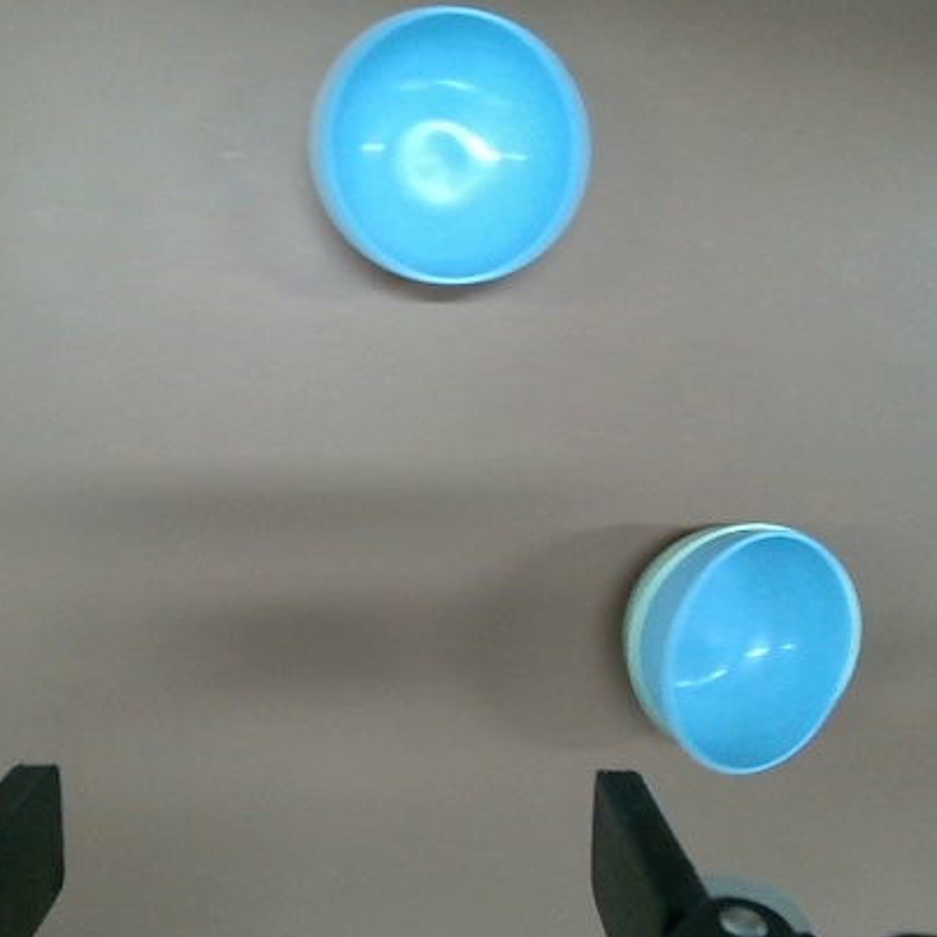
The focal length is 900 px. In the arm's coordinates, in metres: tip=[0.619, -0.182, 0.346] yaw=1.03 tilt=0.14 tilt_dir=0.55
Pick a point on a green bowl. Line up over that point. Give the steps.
Green bowl: pixel (635, 626)
Spot straight below the gripper: (295, 468)
Error right in the picture ~ 0.187 m
Error up in the picture ~ -0.092 m
Picture right, in the arm's axes = (cos(yaw), sin(yaw)) = (cos(1.03), sin(1.03)) = (0.515, 0.857)
Picture up, in the arm's axes = (-sin(yaw), cos(yaw)) = (-0.857, 0.515)
Move = error right * picture right + error up * picture up = 0.187 * (0.515, 0.857) + (-0.092) * (-0.857, 0.515) = (0.175, 0.113) m
Target = tip + move = (0.619, -0.182) + (0.175, 0.113) = (0.794, -0.069) m
Distance to move = sqrt(0.175**2 + 0.113**2) = 0.208 m
Already lined up (within 0.02 m)? 0.208 >= 0.02, so no
